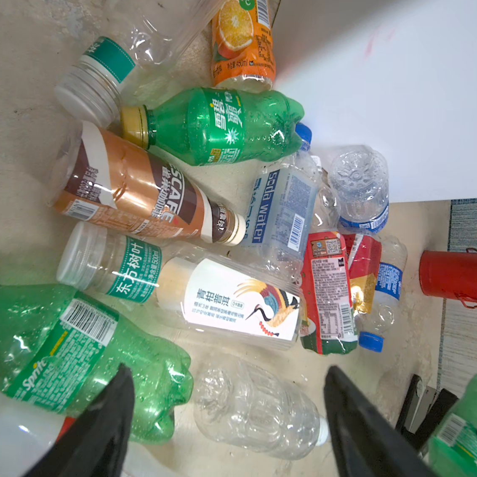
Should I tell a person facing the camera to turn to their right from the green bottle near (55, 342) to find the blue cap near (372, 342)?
no
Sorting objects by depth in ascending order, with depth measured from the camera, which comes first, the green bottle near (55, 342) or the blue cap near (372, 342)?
the green bottle
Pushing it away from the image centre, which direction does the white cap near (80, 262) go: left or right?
left
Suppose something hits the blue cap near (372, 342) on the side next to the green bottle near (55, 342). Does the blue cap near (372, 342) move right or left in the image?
right
